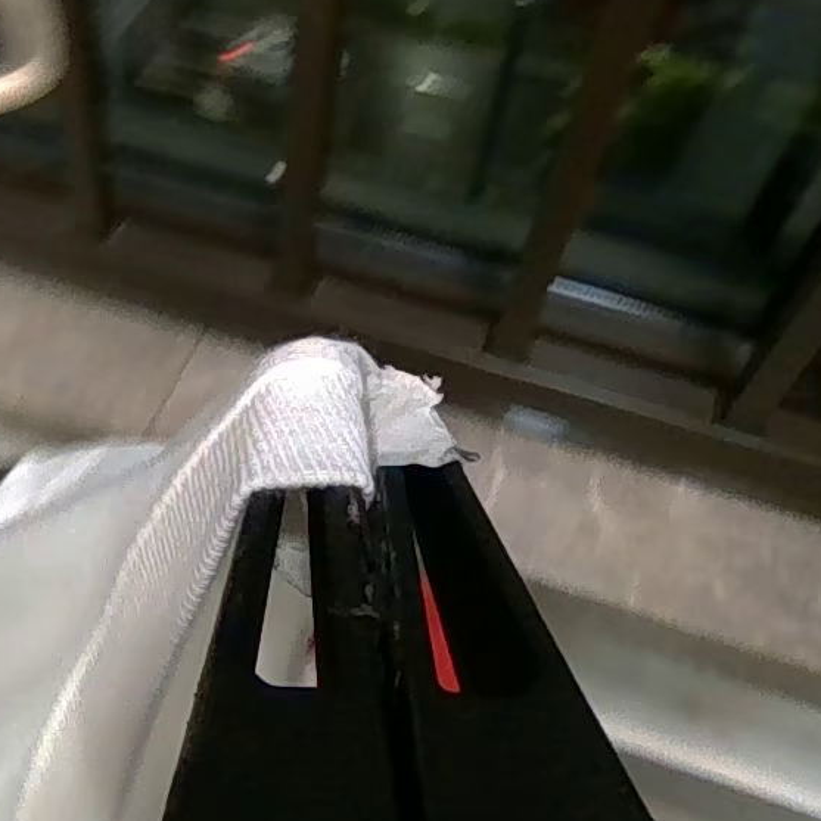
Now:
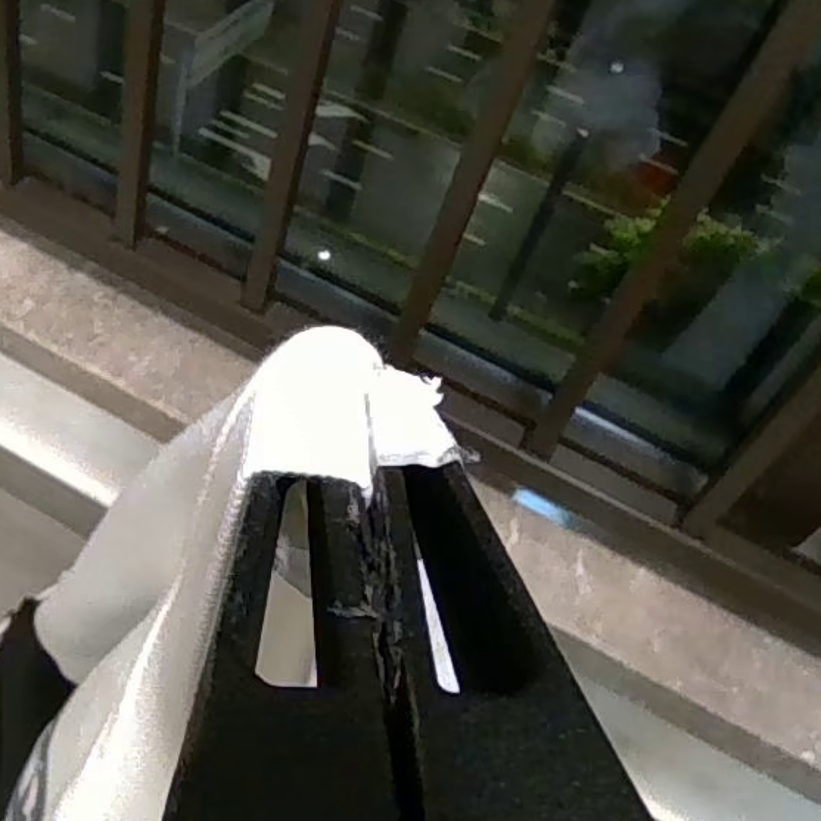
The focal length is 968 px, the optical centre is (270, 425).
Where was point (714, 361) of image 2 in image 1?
[728, 184]
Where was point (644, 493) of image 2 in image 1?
[668, 382]
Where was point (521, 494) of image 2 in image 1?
[503, 416]
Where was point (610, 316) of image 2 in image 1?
[575, 137]
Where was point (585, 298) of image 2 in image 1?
[535, 122]
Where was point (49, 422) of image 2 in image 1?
out of view
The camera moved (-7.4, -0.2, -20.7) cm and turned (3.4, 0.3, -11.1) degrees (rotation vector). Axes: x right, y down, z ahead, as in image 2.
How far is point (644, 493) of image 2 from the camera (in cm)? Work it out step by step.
Same point in image 1: (668, 382)
Lens distortion: small
Corrected for the turn = (668, 382) rotated by (-3.4, -0.3, 11.1) degrees = (658, 516)
Parallax in y = 516 - 493 = 23 px
Pixels from centre = 516 - 425 = 91 px
Depth = (focal length · move down - pixels from centre · move ahead) / parallax = (968 · (-0.2) - 91 · (-20.7)) / 23 = (-193.6 - (-1883.7)) / 23 = 1690.1 / 23 = 73.5 cm
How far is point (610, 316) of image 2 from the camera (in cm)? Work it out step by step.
Same point in image 1: (575, 137)
Lens distortion: small
Corrected for the turn = (575, 137) rotated by (-3.4, -0.3, 11.1) degrees = (609, 261)
Parallax in y = 261 - 316 = -55 px
Pixels from centre = 261 - 425 = -164 px
Depth = (focal length · move down - pixels from centre · move ahead) / parallax = (968 · (-0.2) - (-164) · (-20.7)) / (-55) = (-193.6 - 3394.8) / (-55) = -3588.4 / (-55) = 65.2 cm
